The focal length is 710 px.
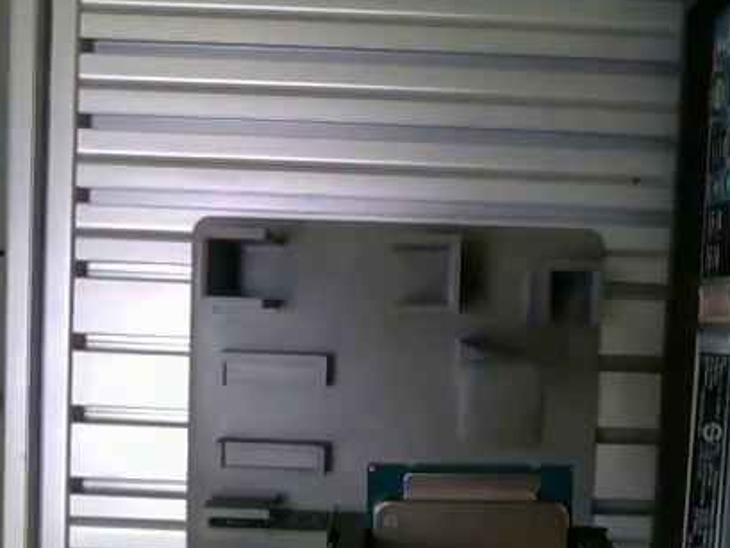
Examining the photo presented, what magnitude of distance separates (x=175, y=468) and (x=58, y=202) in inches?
6.21

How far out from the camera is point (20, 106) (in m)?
0.398

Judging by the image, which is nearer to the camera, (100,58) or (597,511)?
(597,511)

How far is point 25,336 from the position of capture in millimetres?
393

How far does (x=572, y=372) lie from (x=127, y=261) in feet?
0.811

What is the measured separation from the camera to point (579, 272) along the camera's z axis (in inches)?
13.24

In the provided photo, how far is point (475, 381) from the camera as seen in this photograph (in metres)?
0.234

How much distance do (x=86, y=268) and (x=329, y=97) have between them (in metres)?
0.161

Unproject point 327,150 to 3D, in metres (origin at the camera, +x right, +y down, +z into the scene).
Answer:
(-0.019, -0.065, 0.387)

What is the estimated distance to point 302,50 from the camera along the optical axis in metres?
0.390

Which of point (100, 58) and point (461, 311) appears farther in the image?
point (100, 58)

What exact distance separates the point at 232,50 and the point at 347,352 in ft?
0.565

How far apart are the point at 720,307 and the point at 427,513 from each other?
239mm

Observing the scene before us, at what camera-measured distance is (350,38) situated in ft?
1.275

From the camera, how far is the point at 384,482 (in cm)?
15.9

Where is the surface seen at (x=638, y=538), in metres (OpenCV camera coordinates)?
(0.149, 0.144, 0.365)

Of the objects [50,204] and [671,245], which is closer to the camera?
[671,245]

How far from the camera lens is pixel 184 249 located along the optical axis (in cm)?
39.1

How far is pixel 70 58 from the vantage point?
39.8 centimetres

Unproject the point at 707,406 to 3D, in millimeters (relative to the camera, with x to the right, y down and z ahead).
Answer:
(176, 68, 347)

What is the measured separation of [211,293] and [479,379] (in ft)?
0.539
